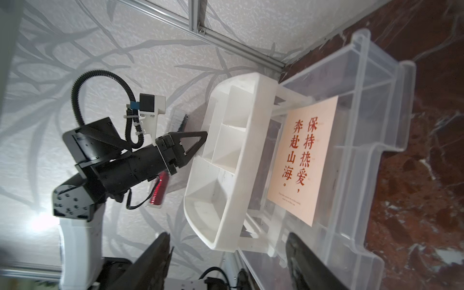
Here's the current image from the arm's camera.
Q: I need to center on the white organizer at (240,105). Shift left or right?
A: To grasp the white organizer at (240,105), the jaws have to slide right.
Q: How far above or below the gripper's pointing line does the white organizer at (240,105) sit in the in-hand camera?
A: In the wrist camera image, the vertical offset of the white organizer at (240,105) from the gripper's pointing line is 2.5 centimetres up.
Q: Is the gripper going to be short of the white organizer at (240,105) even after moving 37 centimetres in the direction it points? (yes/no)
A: no
